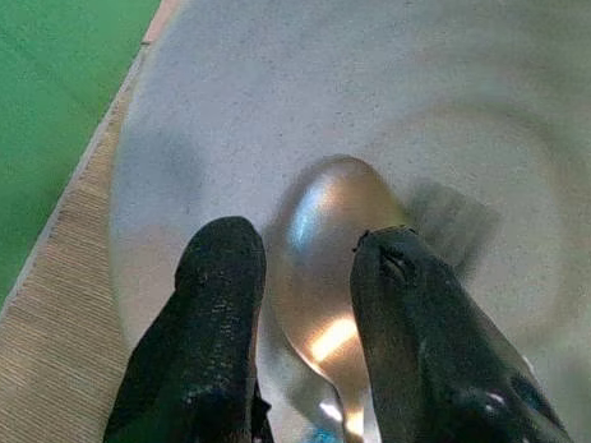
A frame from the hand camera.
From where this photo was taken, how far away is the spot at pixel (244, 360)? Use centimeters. Around 6.8 cm.
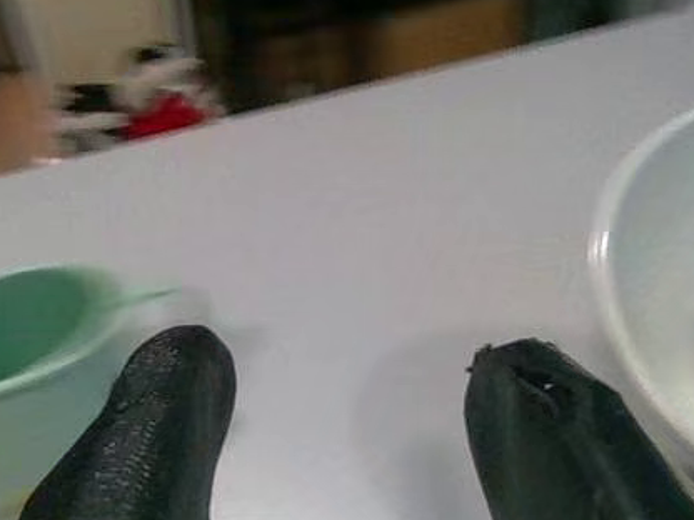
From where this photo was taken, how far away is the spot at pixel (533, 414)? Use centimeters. Around 7.9 cm.
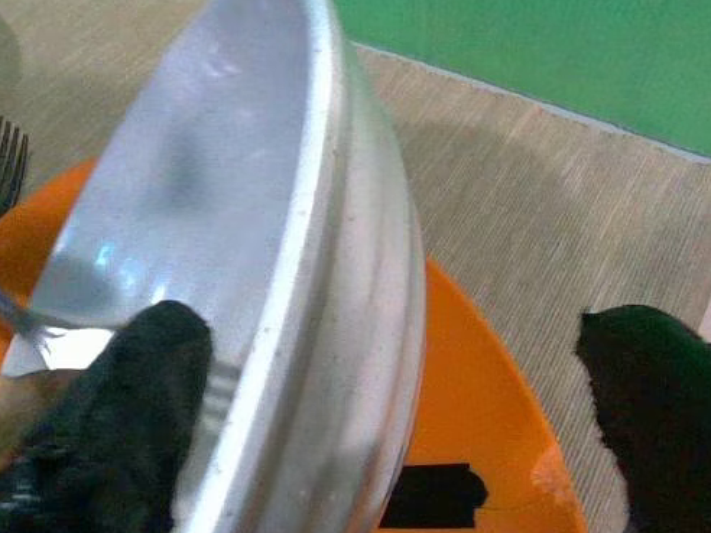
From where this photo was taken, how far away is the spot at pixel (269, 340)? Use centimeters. Around 6.7 cm.
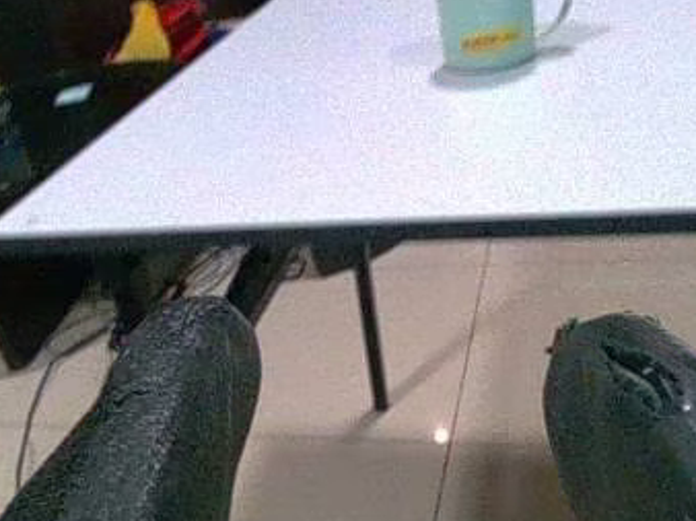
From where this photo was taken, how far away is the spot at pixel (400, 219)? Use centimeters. Around 45.3 cm.
